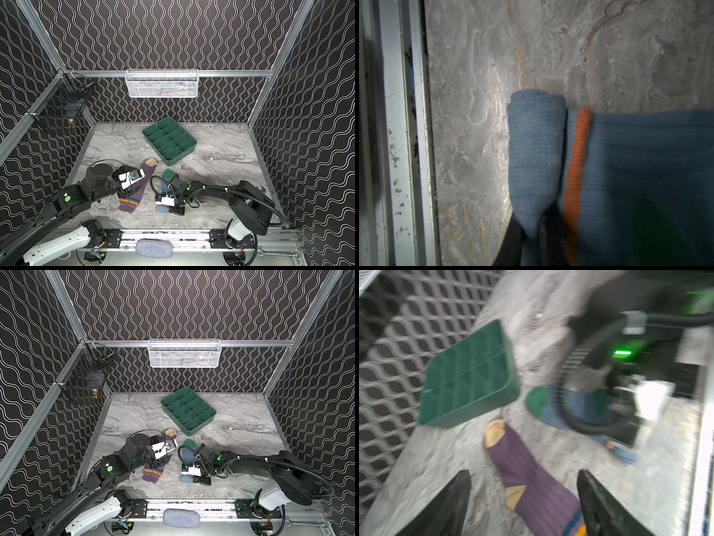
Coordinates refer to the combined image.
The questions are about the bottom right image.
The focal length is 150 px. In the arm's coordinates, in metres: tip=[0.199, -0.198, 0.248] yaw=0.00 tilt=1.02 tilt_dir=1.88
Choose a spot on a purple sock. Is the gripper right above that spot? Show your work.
Purple sock: pixel (529, 465)
Spot straight below the gripper: (580, 480)
Offset right in the image ≈ -0.098 m
Offset up in the image ≈ 0.027 m
Image right, in the arm's axes = (cos(yaw), sin(yaw)) = (cos(0.00), sin(0.00)) = (1.000, 0.000)
Image up, in the arm's axes = (-sin(yaw), cos(yaw)) = (0.000, 1.000)
Move = offset right × image right + offset up × image up = -0.098 × (1.000, 0.000) + 0.027 × (0.000, 1.000) = (-0.098, 0.027) m
Goal = tip + move = (0.199, -0.198) + (-0.098, 0.027) = (0.101, -0.171) m
Distance to move = √((-0.098)² + 0.027²) = 0.102 m
Lined up (within 0.02 m)? 0.102 ≥ 0.02, so no
